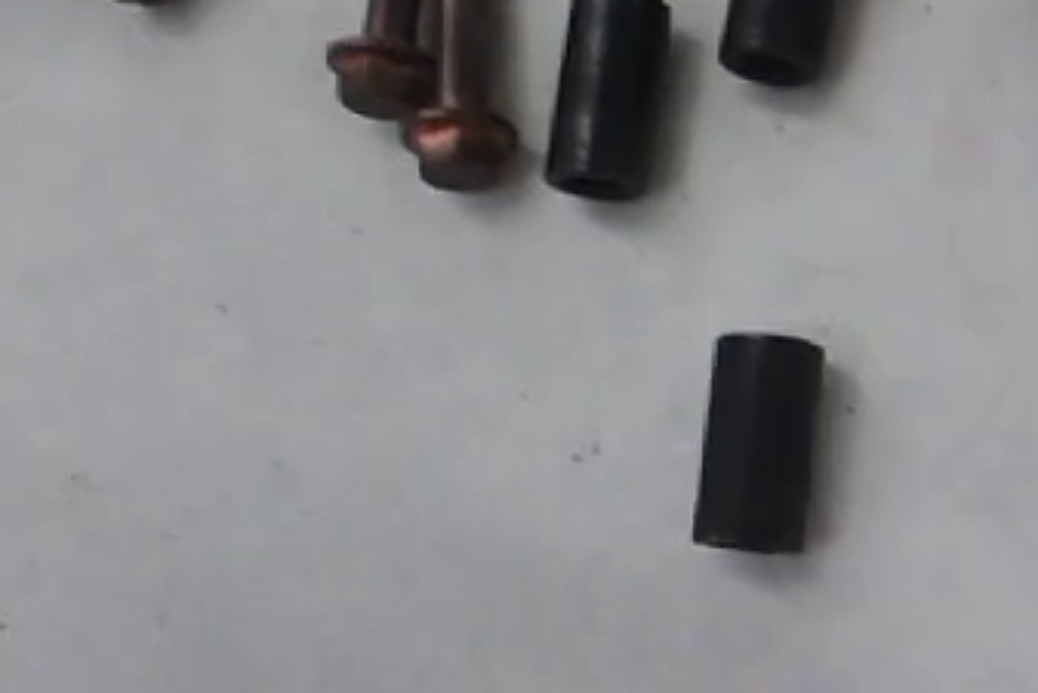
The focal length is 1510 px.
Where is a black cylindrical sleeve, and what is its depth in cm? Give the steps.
Location: (765, 438)
Edges: (748, 549), (774, 335)
Size in the image = sqrt((774 - 748)**2 + (549 - 335)**2) = 216 px
Real size ~ 3.4 cm
Distance from the camera = focal length * real size / size in the image = 1510 * 3.4 / 216 = 23.8 cm
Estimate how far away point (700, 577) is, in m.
0.247
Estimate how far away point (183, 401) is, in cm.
28.3
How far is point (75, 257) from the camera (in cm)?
29.7
